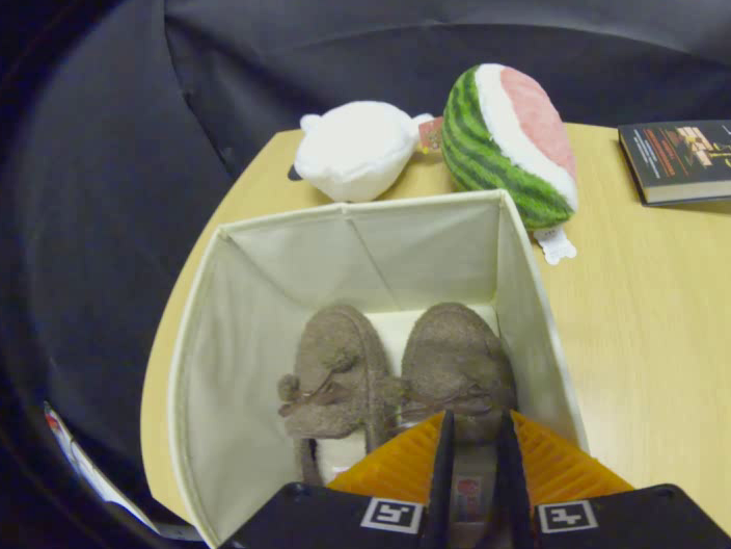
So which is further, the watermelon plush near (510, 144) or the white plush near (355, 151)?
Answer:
The white plush is farther.
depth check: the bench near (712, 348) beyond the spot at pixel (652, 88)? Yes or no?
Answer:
No
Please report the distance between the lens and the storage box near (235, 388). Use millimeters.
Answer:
Approximately 217 mm.
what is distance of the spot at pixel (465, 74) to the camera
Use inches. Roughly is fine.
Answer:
Approximately 14 in.
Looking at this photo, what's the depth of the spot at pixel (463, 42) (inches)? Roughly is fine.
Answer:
Its depth is about 18 in.
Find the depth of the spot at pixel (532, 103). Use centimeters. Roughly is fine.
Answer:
29 cm, roughly.
